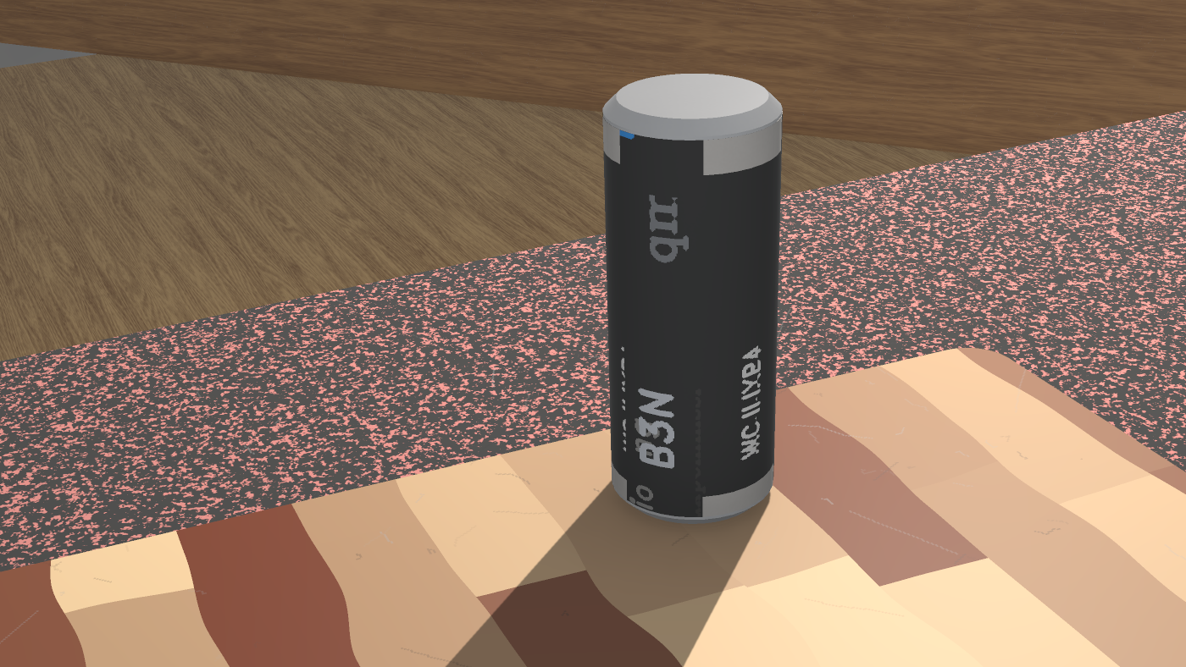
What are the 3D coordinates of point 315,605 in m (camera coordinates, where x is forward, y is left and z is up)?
(0.482, 0.082, -0.081)

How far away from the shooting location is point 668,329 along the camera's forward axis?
0.485 m

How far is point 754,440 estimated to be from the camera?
1.666ft

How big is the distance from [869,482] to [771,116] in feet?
0.448

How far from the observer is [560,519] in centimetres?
52.2

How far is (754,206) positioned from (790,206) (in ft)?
1.004

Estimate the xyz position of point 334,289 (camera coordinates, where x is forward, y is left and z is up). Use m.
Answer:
(3.053, 0.485, 0.083)

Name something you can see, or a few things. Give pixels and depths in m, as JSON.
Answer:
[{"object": "can", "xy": [692, 293], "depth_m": 0.478}]

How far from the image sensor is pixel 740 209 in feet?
1.544

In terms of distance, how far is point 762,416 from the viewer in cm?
50.7

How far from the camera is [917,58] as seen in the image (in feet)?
11.817

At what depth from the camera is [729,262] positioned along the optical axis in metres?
0.476

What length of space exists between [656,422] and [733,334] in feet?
0.124

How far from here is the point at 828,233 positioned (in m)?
0.742

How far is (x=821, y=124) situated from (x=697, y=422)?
3340 mm

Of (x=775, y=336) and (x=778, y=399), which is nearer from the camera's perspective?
(x=775, y=336)

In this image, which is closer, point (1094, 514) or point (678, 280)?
point (678, 280)

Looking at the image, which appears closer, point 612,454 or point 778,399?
point 612,454
